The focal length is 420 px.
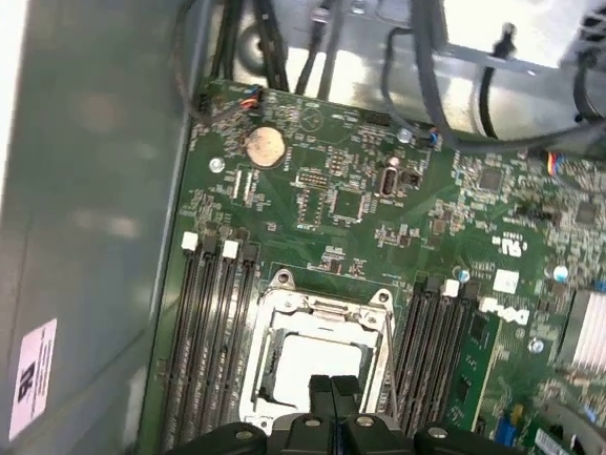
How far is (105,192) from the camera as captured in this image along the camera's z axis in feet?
0.468

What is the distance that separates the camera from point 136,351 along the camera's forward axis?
20.7cm

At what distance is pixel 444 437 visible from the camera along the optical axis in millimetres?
105

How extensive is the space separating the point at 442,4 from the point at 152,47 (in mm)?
106

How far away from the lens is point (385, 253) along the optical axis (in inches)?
9.08

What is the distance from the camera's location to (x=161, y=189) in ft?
0.666

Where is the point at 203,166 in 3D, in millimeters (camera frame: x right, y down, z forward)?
(-53, -33, 224)

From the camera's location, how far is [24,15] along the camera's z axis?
0.073 m

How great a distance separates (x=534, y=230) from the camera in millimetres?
232

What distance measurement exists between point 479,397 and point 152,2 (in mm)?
226

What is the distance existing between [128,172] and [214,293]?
9.1 centimetres

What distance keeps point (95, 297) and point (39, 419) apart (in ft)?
0.136

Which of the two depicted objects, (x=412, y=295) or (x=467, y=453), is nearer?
(x=467, y=453)

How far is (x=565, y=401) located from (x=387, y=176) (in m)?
0.174

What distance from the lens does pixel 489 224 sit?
23.1 cm

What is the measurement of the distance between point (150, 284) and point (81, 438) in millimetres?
75

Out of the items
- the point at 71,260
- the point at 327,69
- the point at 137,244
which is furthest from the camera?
the point at 327,69

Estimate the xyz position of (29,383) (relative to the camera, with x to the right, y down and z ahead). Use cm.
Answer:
(-7.8, 4.4, 11.7)

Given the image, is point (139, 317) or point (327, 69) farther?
point (327, 69)

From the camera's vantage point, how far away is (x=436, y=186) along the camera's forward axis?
0.228 meters

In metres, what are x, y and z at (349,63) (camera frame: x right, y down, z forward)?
(0.026, -0.093, 0.236)

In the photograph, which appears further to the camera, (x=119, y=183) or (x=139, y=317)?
(x=139, y=317)

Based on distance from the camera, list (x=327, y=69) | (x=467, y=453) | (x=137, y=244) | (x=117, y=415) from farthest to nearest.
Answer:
1. (x=327, y=69)
2. (x=117, y=415)
3. (x=137, y=244)
4. (x=467, y=453)
